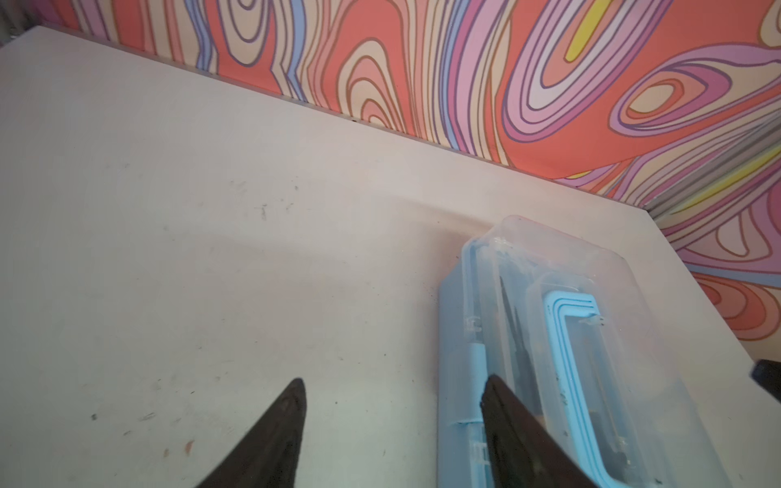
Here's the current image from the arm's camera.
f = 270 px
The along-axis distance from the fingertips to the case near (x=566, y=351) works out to 7.0 centimeters.
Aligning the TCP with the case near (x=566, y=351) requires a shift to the right.
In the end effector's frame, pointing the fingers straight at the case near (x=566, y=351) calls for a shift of 11.9 centimeters right and 5.7 centimeters down.
